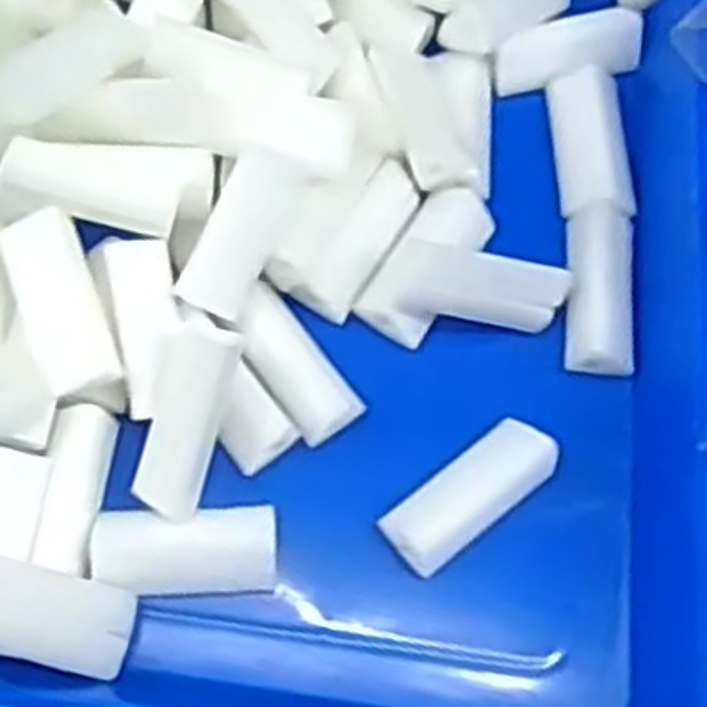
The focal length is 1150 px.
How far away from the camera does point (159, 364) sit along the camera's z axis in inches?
11.28

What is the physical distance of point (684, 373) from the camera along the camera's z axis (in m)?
0.307

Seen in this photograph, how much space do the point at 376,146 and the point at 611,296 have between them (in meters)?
0.076

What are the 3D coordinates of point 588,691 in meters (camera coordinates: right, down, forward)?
(0.057, 0.082, 0.294)

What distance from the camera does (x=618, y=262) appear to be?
0.326m

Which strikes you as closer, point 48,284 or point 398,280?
point 48,284

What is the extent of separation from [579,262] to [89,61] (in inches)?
5.69

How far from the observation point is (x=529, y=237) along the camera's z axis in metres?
0.335

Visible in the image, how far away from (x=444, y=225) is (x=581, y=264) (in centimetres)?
3.9

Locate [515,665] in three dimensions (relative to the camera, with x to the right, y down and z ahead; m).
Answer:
(0.040, 0.077, 0.296)

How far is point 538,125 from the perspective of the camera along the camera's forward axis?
0.350m

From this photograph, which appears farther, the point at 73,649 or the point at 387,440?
the point at 387,440

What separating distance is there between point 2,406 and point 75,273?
0.126 ft

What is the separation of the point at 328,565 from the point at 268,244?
0.272ft

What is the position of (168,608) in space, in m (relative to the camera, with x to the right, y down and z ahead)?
(-0.045, 0.062, 0.282)

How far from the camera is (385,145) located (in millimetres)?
322

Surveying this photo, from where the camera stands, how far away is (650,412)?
31.6 cm

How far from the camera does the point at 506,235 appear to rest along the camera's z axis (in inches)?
13.15

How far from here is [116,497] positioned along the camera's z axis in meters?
0.295

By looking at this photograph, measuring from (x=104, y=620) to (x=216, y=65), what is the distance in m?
0.144

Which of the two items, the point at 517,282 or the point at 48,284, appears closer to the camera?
the point at 48,284
